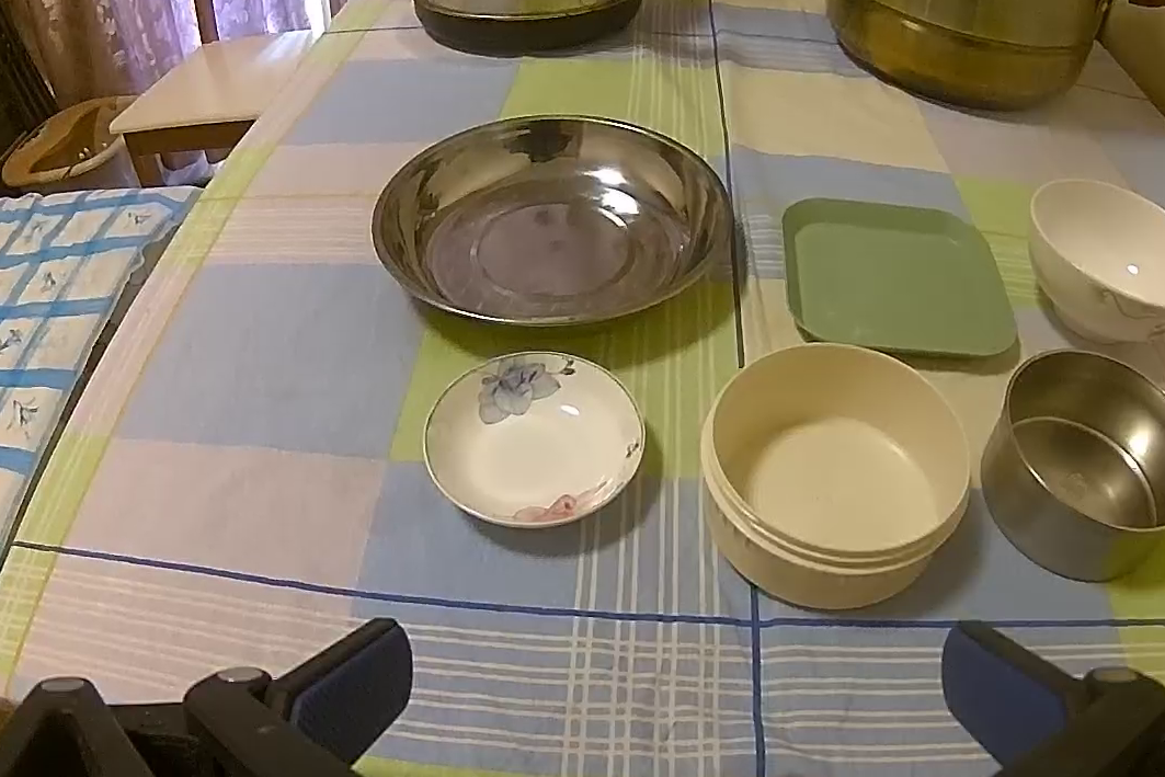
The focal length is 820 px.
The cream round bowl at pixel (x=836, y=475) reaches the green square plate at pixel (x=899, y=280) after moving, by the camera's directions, 2 in right, 4 in up and 4 in forward.
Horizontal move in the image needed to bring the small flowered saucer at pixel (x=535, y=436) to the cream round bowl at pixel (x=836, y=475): right.
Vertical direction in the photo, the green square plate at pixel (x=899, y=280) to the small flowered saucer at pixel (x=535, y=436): down.
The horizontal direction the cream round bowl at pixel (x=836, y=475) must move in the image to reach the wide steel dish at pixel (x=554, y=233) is left.
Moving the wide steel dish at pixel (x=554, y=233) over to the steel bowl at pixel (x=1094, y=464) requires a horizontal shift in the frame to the right.
